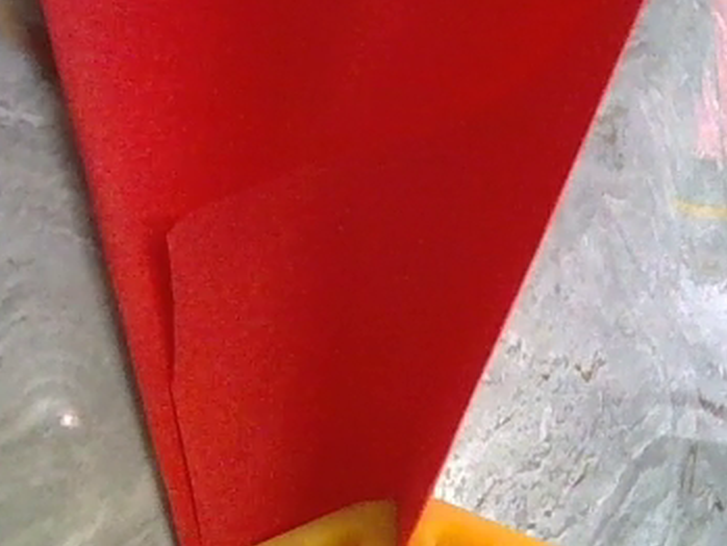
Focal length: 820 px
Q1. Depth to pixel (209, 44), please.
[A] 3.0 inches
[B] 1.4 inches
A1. A

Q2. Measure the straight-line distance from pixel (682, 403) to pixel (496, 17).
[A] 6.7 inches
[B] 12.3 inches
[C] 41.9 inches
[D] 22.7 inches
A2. A

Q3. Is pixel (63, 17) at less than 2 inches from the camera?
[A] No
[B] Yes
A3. A

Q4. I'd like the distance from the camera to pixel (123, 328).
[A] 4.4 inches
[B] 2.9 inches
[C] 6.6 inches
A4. B

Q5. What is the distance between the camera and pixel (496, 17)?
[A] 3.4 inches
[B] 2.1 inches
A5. A

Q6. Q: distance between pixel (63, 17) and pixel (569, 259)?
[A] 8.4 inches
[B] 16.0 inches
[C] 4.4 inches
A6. C

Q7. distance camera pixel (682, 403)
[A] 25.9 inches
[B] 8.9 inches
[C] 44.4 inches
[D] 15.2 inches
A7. B

